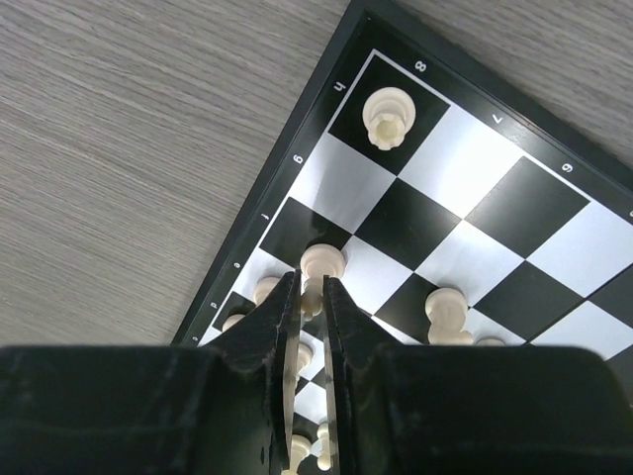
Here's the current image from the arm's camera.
aim check on the board near (496, 205), tolerance 1.5 inches
Answer yes or no.
Answer:
No.
Quick sanity check: is the white pawn near (447, 307) closer than 5 inches to the end effector tips? Answer yes or no.
Answer:
Yes.
Along the tool's pointing axis, how far past the tip is the board near (496, 205)?
Answer:
Approx. 0.9 inches.
